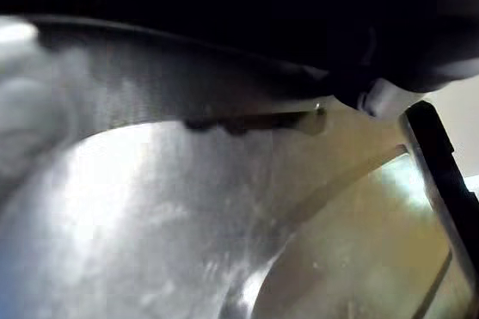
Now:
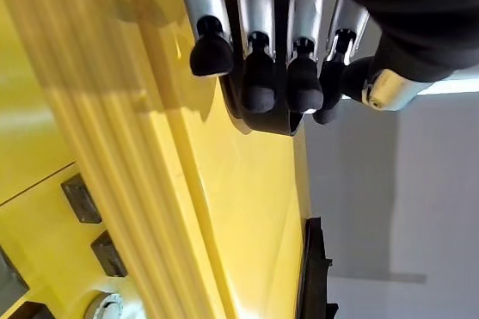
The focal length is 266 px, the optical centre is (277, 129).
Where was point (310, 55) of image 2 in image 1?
moved
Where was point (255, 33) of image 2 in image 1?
moved
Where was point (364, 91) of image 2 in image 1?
on the gripper
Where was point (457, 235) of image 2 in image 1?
out of view
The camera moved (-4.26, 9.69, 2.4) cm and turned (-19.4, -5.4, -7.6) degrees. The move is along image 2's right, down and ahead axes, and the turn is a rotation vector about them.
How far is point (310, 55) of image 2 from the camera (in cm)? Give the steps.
In image 1: it moved, so can't triangulate
Depth ≈ 12.4 cm
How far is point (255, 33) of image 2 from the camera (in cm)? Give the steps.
In image 1: it moved, so can't triangulate
Depth ≈ 11.5 cm
